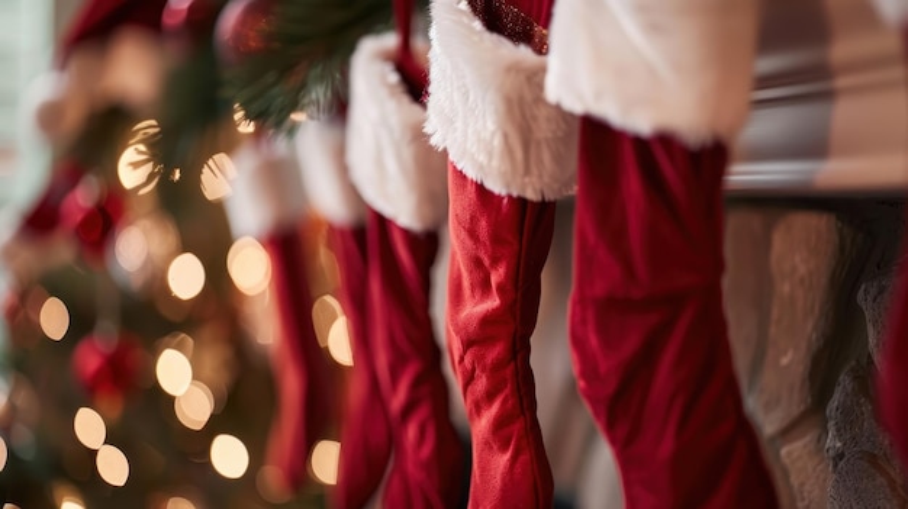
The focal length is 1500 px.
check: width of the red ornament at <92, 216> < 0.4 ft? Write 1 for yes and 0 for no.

1

